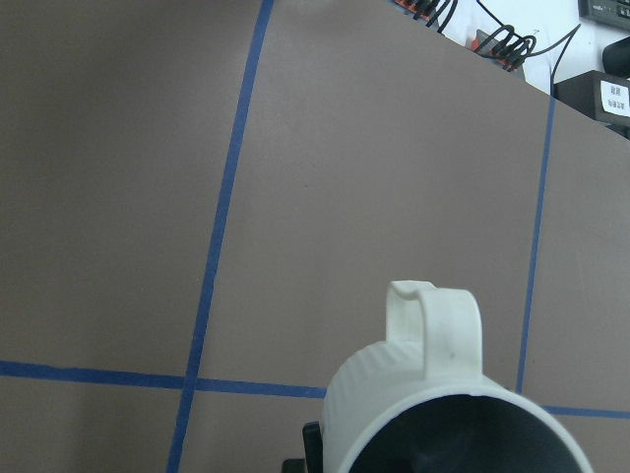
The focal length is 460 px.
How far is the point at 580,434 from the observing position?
599mm

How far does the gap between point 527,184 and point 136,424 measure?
1.651 ft

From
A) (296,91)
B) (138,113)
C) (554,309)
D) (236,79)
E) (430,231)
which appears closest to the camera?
(138,113)

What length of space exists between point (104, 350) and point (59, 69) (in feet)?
0.686

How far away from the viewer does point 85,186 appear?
0.339 m

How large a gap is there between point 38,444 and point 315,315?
9.13 inches

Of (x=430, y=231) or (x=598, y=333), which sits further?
(x=598, y=333)

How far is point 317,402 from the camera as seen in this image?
1.378ft

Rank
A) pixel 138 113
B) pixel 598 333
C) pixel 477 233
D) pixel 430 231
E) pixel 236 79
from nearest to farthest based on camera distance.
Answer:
pixel 138 113
pixel 236 79
pixel 430 231
pixel 477 233
pixel 598 333

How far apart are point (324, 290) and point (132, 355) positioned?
6.81 inches

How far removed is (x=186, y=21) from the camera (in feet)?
1.245

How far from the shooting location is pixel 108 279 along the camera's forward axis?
0.343m

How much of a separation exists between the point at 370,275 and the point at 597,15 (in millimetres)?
723

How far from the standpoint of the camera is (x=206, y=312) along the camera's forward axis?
376 millimetres

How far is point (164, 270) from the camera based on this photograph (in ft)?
1.189

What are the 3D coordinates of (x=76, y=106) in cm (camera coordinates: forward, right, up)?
(33.8, -17.7, 9.8)

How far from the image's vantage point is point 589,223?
2.060 feet

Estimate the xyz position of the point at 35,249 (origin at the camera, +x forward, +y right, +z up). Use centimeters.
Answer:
(32.2, -19.7, -0.7)

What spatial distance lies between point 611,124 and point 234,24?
2.106ft

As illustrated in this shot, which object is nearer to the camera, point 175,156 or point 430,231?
point 175,156

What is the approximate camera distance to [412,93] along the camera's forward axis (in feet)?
1.610

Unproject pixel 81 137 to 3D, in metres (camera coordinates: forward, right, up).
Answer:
(0.339, -0.174, 0.075)
